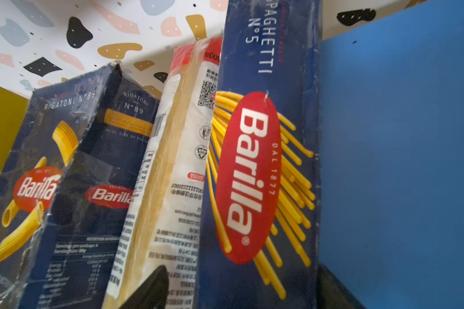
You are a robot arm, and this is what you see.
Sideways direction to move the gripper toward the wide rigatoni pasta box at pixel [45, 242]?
left
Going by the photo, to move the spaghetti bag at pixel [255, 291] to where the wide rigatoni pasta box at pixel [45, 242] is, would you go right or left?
left
